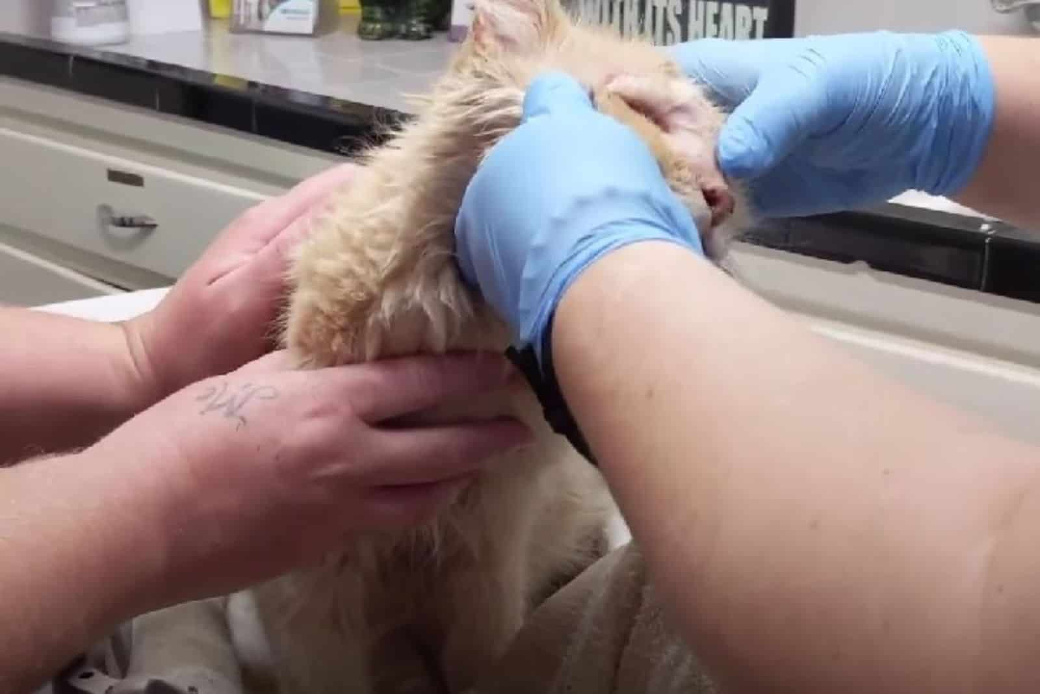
* **the blue latex glove near (847, 116) breadth:** 0.094 m
* **the black collar strap near (549, 392) depth (from camera):** 0.795 m
